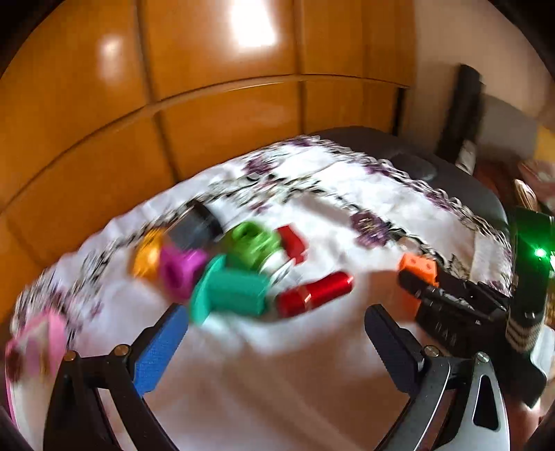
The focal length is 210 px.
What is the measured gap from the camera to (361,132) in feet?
1.747

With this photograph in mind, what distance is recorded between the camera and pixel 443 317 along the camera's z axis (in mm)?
99

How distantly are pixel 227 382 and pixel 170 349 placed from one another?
0.082m

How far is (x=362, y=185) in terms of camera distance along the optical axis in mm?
325

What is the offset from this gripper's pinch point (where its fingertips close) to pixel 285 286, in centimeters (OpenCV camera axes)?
(1.0, 0.8, 7.5)

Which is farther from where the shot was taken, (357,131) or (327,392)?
(357,131)

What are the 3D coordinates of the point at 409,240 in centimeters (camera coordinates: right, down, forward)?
(16.6, -0.2, 22.9)

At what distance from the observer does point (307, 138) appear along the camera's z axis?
47.2 cm

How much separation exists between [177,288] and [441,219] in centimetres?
36.7

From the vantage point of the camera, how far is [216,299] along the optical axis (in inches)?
6.73

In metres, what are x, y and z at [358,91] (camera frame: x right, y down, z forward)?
(0.314, -0.571, 0.615)

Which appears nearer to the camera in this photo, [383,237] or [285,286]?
[285,286]

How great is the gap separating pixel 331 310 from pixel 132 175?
16.08 inches

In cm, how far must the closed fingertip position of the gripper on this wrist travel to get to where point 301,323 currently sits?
6.2

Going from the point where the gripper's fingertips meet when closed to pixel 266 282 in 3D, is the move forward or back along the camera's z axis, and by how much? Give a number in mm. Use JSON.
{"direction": "forward", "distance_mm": 45}

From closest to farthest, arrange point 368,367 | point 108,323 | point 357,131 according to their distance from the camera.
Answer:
point 368,367, point 108,323, point 357,131

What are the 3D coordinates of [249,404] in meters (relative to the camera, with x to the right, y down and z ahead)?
(-0.019, 0.121, 0.124)

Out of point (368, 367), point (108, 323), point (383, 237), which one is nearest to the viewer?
point (368, 367)

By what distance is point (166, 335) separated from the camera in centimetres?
8.0

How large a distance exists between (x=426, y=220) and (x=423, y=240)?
0.049 metres

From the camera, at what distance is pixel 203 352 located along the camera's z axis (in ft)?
0.509

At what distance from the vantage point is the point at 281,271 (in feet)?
0.632

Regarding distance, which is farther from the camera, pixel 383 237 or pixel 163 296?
pixel 383 237

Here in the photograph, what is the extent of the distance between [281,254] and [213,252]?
0.086m

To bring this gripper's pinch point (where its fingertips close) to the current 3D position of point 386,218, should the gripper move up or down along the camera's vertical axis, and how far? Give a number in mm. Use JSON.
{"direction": "up", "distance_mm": 68}

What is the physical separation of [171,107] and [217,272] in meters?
0.343

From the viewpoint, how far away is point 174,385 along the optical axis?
0.132 metres
